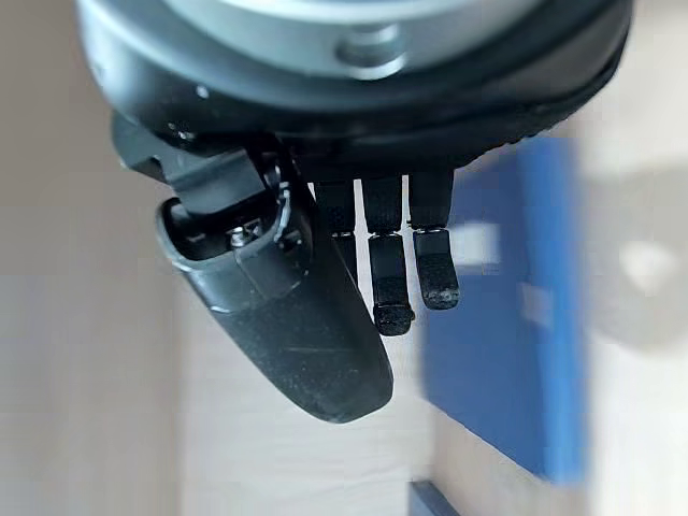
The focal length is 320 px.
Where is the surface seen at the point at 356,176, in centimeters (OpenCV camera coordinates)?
(0.3, -2.3, 8.3)

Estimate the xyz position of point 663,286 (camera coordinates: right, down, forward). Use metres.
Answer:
(0.210, 0.013, 0.211)

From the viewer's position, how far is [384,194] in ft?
0.46

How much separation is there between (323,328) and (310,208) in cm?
2.4

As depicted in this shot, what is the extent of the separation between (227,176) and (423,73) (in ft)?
0.11

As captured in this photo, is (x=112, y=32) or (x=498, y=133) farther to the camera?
(x=498, y=133)

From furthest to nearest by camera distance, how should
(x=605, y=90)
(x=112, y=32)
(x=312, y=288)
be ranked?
(x=605, y=90) → (x=312, y=288) → (x=112, y=32)

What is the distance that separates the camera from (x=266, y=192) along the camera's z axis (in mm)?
56

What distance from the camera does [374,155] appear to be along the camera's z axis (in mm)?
67

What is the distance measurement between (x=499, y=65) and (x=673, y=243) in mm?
252

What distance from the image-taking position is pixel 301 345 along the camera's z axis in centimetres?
6.6

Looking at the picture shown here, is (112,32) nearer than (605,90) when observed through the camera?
Yes

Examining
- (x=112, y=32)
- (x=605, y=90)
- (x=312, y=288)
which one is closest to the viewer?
(x=112, y=32)

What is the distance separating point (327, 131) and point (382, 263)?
0.352 ft

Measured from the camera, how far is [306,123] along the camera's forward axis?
5.0cm

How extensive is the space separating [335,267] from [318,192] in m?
0.07

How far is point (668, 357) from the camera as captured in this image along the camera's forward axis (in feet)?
0.68

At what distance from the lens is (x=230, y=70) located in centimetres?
4.2

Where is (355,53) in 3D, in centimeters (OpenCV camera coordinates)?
(0.2, -2.7, 4.1)

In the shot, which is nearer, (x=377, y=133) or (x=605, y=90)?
(x=377, y=133)

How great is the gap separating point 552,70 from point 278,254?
0.05m

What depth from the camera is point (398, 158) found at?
70mm

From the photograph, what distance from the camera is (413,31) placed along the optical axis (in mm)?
39
